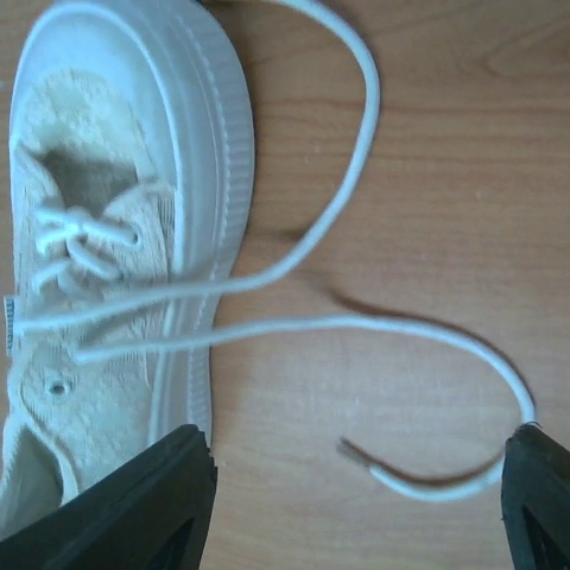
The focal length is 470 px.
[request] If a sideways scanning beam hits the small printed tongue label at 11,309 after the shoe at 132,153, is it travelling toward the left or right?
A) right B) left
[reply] B
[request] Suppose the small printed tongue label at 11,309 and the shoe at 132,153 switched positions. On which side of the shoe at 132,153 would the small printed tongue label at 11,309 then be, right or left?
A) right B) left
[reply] A
